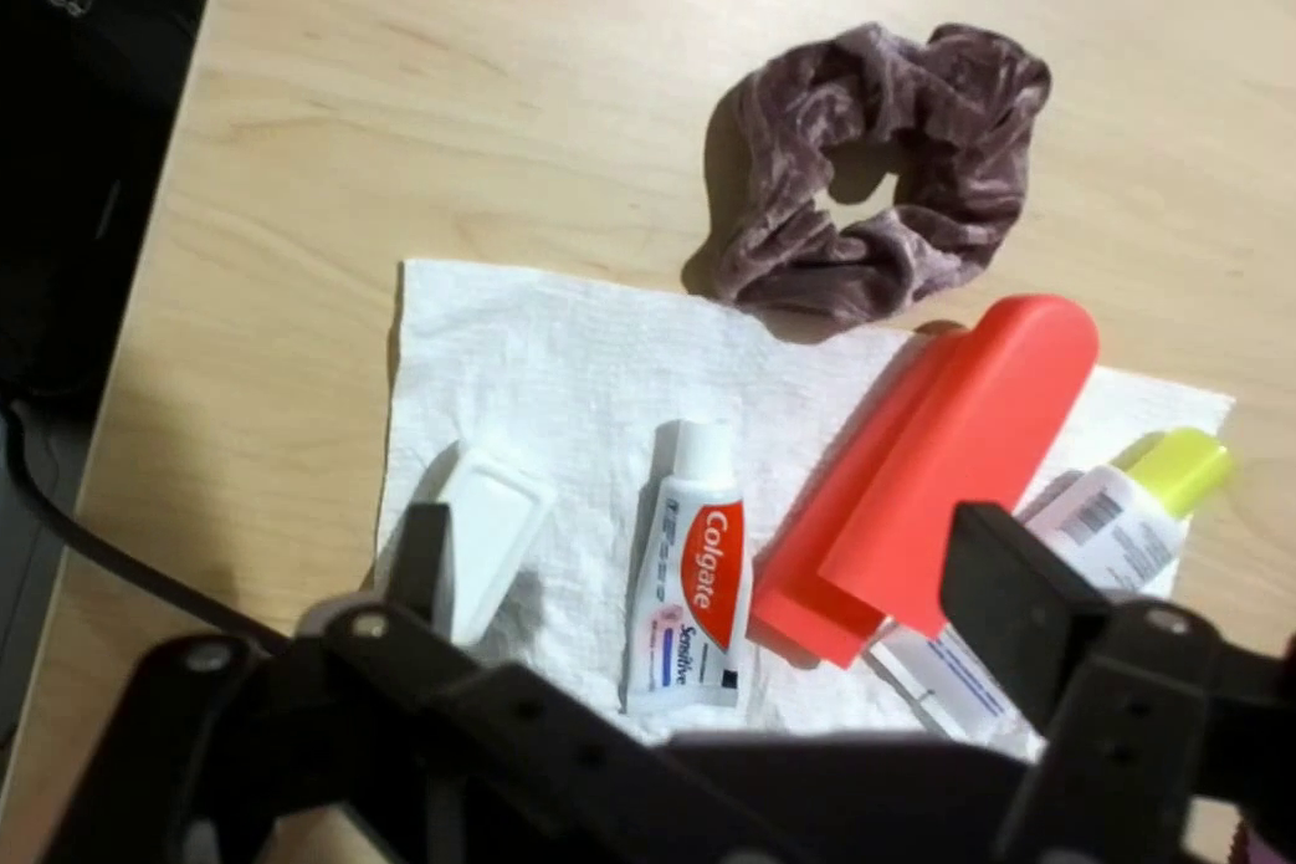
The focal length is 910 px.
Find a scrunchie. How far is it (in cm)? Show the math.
Location: (956, 149)
Edges: (707, 143), (1020, 215)
Apparent size = √((1020 − 707)² + (215 − 143)²) = 321 px
Physical size ≈ 9.6 cm
Depth = focal length × physical size ÷ apparent size = 910 × 9.6 ÷ 321 = 27.2 cm
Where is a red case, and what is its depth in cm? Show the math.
Location: (938, 484)
Edges: (814, 656), (1032, 296)
Apparent size = √((1032 − 814)² + (656 − 296)²) = 421 px
Physical size ≈ 12.3 cm
Depth = focal length × physical size ÷ apparent size = 910 × 12.3 ÷ 421 = 26.6 cm
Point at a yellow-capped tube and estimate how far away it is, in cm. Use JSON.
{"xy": [1111, 530], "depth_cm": 28.7}
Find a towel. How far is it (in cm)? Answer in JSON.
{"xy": [579, 347], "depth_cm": 27.7}
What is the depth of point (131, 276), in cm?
75.1
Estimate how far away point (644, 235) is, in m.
0.278
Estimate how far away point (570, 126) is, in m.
0.270
